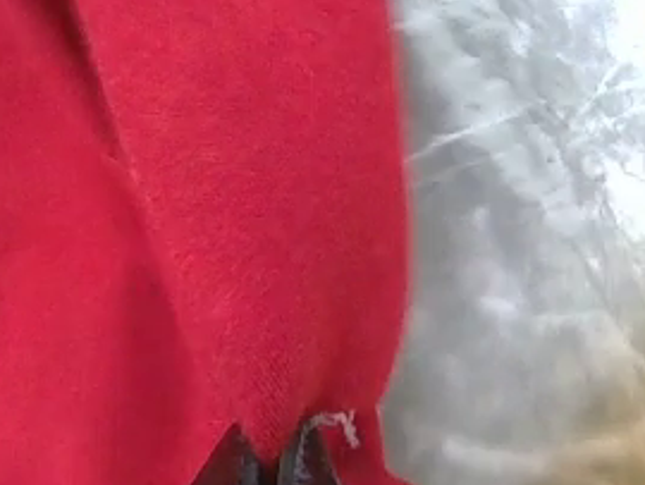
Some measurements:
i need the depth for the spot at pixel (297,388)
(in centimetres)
That's 16.0 cm.

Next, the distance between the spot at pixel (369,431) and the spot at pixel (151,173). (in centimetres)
~6.8 cm

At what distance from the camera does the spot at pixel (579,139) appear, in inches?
It's roughly 7.5 in from the lens.

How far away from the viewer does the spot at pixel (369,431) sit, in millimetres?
I'd say 191 mm.

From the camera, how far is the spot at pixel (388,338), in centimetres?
18.8 cm.

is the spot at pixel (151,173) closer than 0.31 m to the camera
Yes

